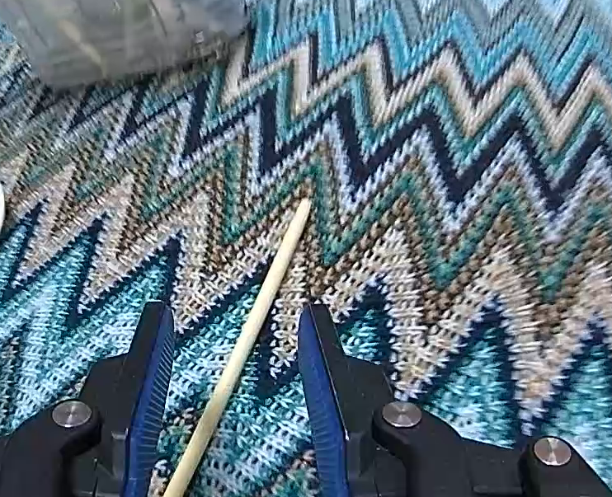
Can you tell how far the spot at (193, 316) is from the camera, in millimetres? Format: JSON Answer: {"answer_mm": 181}
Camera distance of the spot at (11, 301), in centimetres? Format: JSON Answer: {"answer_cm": 19.5}
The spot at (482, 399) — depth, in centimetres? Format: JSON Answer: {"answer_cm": 14.7}
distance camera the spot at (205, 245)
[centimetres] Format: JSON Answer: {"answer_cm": 19.8}
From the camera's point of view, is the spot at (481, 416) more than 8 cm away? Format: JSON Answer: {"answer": true}
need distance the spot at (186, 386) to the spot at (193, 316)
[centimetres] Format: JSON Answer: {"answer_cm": 2.7}
